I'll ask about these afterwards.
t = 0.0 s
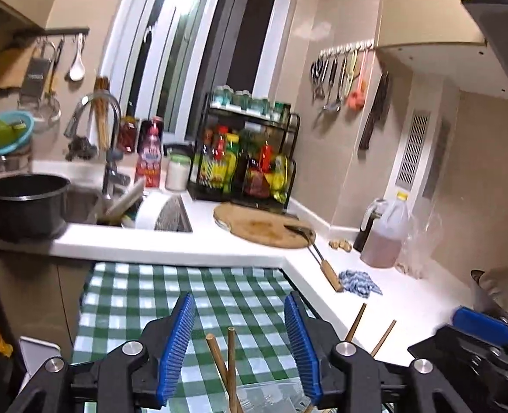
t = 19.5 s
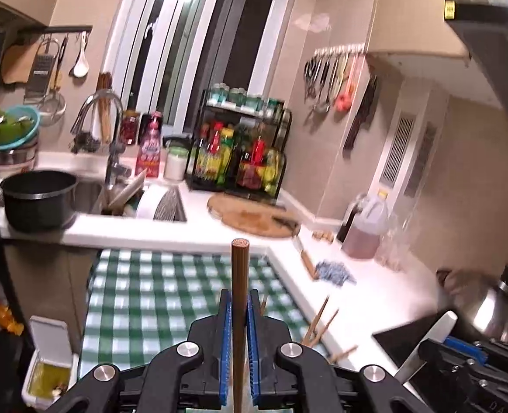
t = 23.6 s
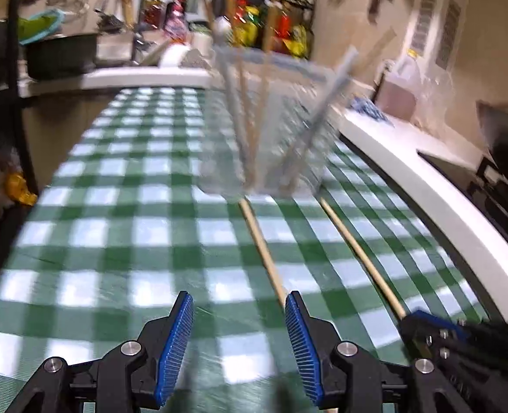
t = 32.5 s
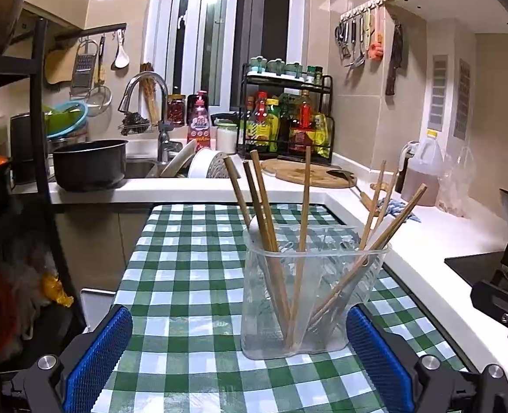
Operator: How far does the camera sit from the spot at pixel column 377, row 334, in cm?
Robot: 8.2cm from the camera.
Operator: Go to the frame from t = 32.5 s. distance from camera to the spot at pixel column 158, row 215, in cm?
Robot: Roughly 63.6cm from the viewpoint.
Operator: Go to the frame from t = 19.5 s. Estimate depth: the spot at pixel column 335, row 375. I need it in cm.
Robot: Close to 6.4cm.
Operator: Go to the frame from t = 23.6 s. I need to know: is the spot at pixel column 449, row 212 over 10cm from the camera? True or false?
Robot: true
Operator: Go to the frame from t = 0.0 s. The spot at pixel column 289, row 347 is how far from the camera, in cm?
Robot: I'd say 45.0cm.
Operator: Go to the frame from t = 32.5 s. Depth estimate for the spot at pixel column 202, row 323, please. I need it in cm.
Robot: The spot at pixel column 202, row 323 sits about 32.5cm away.
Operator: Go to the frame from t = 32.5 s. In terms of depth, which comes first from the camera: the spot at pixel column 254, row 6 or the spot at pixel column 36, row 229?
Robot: The spot at pixel column 36, row 229.
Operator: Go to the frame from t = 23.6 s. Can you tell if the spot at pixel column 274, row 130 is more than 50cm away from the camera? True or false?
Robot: false
